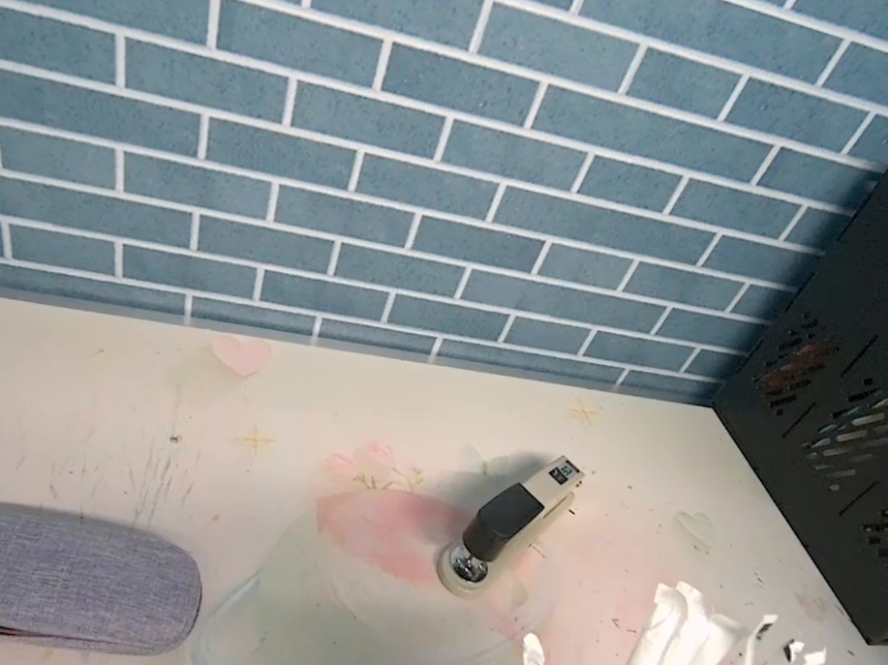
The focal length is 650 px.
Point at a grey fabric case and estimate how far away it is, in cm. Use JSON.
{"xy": [15, 572], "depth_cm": 35.3}
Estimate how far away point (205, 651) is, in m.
0.382
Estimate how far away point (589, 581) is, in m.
0.491
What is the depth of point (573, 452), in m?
0.586
